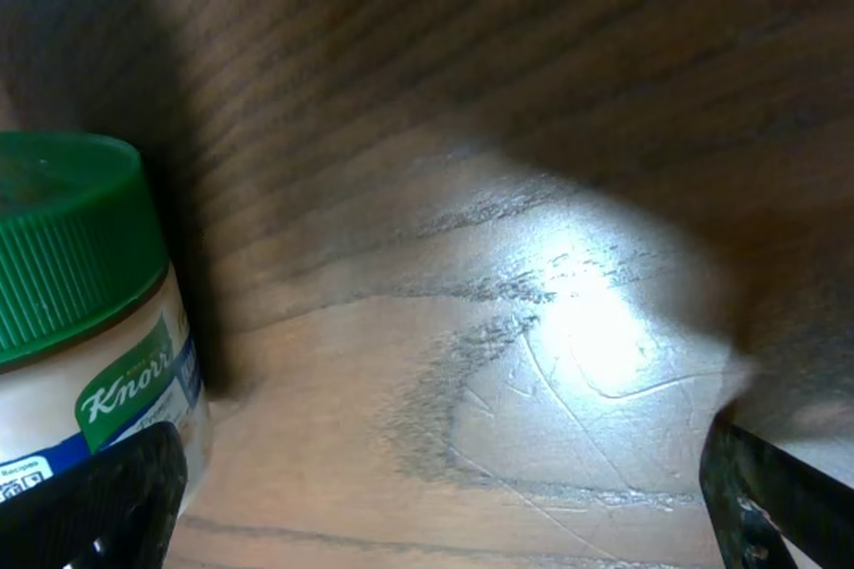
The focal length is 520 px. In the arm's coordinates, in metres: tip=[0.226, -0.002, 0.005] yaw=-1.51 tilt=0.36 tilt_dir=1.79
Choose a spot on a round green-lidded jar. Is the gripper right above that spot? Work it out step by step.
Round green-lidded jar: at (67, 369)
Where the gripper would land: (470, 399)
Error right in the picture ~ -0.058 m
Error up in the picture ~ 0.022 m
Picture right, in the arm's axes = (cos(yaw), sin(yaw)) = (cos(-1.51), sin(-1.51)) = (0.061, -0.998)
Picture up, in the arm's axes = (-sin(yaw), cos(yaw)) = (0.998, 0.061)
Move = error right * picture right + error up * picture up = -0.058 * (0.061, -0.998) + 0.022 * (0.998, 0.061) = (0.018, 0.059) m
Goal = tip + move = (0.226, -0.002) + (0.018, 0.059) = (0.244, 0.057) m
Distance to move = sqrt(0.018**2 + 0.059**2) = 0.062 m
Lined up (within 0.02 m)? 0.062 >= 0.02, so no
